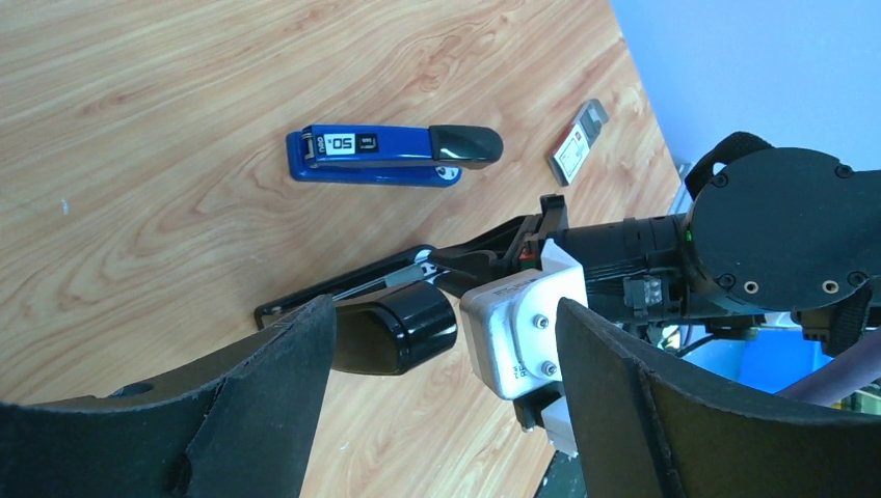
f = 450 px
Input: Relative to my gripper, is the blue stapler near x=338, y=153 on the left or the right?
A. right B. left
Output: B.
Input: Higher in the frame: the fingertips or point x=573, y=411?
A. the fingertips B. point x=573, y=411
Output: A.
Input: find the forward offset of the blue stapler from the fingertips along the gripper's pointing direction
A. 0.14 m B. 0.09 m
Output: A.
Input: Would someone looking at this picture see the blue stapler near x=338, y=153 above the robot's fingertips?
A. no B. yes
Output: B.
